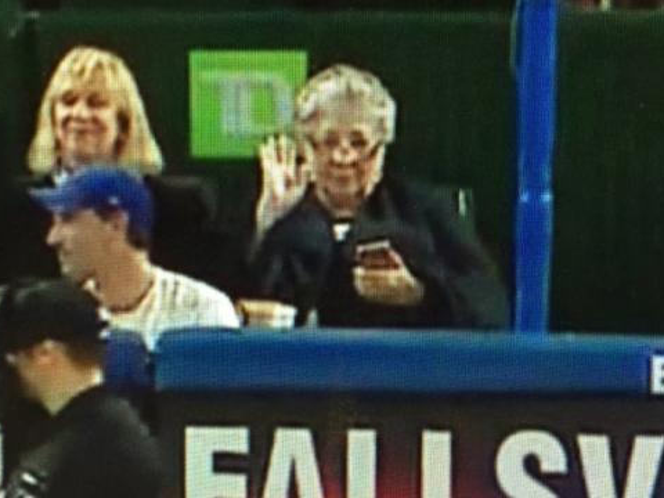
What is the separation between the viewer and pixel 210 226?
25.9 feet

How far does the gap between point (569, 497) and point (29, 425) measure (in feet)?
2.17

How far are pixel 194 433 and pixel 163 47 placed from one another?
3.01 metres

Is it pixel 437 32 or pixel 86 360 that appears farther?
pixel 437 32

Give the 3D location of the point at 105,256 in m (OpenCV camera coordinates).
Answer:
(-0.33, 0.01, 6.66)

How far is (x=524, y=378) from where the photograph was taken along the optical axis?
541cm

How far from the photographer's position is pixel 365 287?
282 inches

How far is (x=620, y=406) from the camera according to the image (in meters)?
5.39

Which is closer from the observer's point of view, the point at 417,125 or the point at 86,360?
the point at 86,360

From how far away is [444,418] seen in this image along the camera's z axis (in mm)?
5422

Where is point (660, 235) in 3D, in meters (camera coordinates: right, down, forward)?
(0.61, -0.02, 8.40)

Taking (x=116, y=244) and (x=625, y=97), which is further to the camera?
(x=625, y=97)

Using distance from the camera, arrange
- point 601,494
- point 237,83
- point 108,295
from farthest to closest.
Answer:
point 237,83 > point 108,295 > point 601,494

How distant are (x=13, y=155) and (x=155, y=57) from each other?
1.05ft

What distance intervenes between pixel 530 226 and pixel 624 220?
5.40 ft

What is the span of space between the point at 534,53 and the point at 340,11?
1.88 m

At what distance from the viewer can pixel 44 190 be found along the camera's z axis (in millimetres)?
7501

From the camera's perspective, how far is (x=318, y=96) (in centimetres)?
757

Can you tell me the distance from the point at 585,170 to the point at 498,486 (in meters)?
3.05

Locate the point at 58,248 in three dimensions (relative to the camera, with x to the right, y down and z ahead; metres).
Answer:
(-0.43, 0.00, 7.24)

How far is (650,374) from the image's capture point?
17.7 ft

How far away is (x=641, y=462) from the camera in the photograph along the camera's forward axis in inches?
212

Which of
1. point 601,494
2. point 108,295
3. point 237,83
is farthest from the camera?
point 237,83
